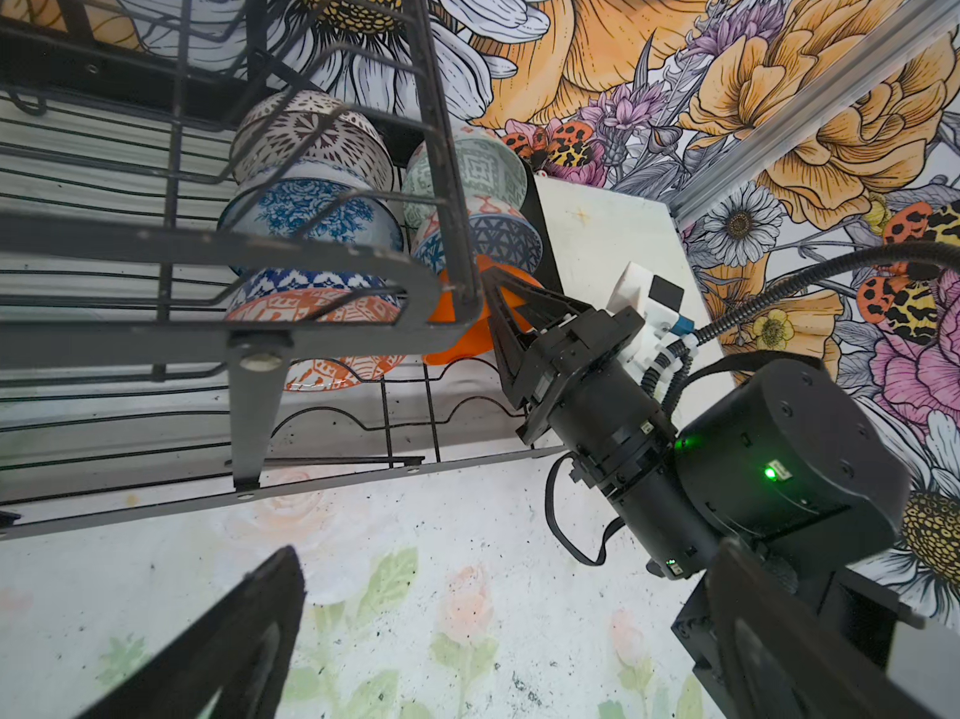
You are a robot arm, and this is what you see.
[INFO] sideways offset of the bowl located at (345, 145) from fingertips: Left: 10.8 centimetres.
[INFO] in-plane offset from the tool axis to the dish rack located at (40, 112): Left: 33.1 centimetres / up: 8.9 centimetres.
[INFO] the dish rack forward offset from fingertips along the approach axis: 27.5 centimetres.
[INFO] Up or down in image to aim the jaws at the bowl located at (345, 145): Up.
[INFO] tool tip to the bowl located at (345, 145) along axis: 25.0 centimetres.
